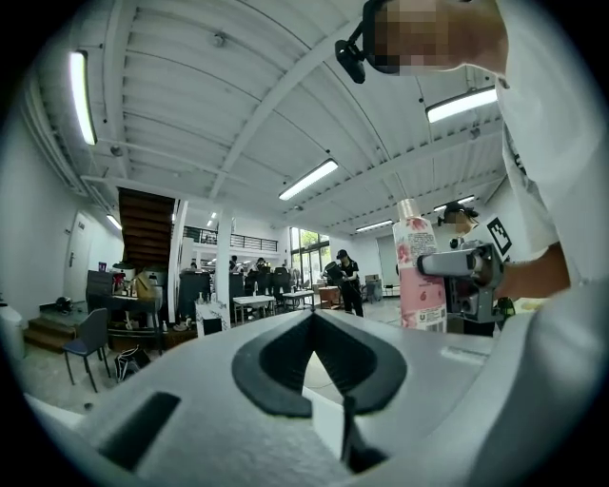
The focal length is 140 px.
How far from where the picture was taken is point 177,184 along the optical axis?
198.4 cm

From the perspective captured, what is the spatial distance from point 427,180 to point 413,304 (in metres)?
3.69

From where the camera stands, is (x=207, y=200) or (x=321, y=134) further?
(x=207, y=200)

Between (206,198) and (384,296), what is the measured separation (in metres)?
6.40

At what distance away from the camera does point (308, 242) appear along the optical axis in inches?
212.87

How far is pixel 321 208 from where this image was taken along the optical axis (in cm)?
369.3

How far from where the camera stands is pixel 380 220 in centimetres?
420.4

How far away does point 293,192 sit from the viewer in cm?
232.8

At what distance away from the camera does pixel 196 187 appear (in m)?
2.27

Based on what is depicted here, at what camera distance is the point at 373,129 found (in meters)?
1.48

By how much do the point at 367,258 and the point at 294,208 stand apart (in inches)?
136.72

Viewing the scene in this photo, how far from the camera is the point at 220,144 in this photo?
1559 mm

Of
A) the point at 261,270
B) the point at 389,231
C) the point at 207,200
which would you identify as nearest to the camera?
the point at 207,200

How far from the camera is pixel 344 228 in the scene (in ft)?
15.97

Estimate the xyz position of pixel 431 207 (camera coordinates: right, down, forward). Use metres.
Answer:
(4.012, -1.093, 3.697)

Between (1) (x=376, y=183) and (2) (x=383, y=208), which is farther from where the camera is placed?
(2) (x=383, y=208)

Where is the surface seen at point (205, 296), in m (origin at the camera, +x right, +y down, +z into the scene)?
(-1.717, 0.926, 2.050)

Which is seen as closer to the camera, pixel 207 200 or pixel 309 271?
pixel 207 200

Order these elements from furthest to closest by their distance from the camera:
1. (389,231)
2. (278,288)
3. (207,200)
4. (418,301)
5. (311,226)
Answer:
(389,231) > (311,226) > (278,288) > (207,200) > (418,301)

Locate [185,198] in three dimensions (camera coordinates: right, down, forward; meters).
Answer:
(-2.320, -0.832, 2.201)

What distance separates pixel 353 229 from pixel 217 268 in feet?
13.85

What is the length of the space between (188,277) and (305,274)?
3.87 metres

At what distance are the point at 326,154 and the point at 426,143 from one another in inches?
62.79
